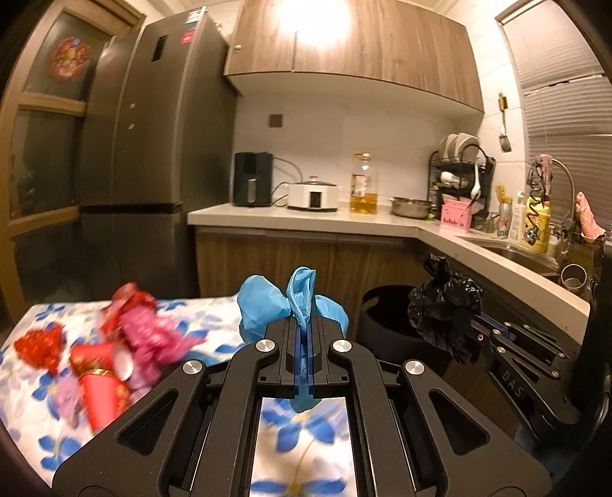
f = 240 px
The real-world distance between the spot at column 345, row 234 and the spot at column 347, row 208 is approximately twenty inches.
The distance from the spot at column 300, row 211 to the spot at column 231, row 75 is thirty-three inches.
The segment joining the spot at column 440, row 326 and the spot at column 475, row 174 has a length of forty-eight inches.
